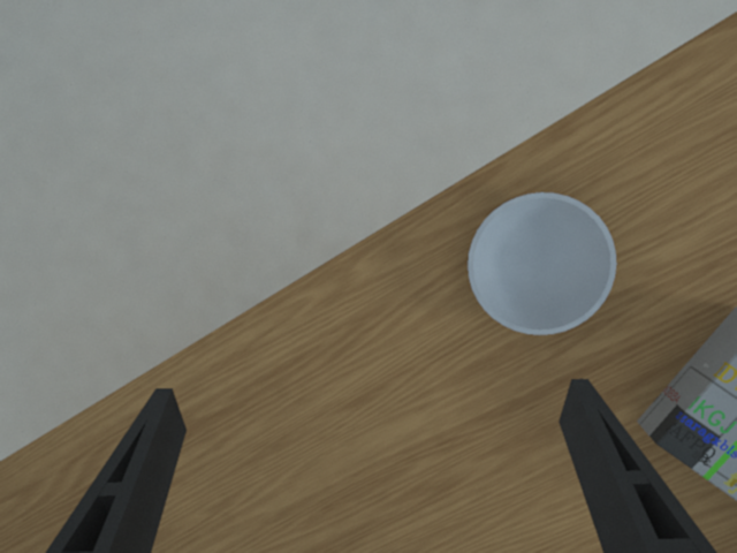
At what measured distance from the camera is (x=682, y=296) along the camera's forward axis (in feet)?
1.042

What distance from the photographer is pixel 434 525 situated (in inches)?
14.17

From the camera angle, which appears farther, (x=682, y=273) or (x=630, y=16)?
(x=630, y=16)

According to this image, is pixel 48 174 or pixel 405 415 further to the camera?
pixel 48 174

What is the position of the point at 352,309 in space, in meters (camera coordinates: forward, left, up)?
(0.350, 0.010, -0.021)

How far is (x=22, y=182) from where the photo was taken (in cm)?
134.9

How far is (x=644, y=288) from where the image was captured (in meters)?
0.320

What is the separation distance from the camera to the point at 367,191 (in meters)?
1.220

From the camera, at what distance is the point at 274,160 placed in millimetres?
1243

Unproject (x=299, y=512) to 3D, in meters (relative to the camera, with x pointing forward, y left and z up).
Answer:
(0.374, 0.047, -0.163)

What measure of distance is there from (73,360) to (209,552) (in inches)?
46.93

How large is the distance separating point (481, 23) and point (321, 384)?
3.346 ft

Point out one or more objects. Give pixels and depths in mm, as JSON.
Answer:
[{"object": "bowl", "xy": [541, 263], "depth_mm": 324}]

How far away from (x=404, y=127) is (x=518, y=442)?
3.115 feet

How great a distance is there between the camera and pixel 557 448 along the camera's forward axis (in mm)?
341

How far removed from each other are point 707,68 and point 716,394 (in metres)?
0.179

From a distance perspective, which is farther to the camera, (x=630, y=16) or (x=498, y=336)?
(x=630, y=16)

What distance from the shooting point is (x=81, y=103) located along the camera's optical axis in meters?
1.298
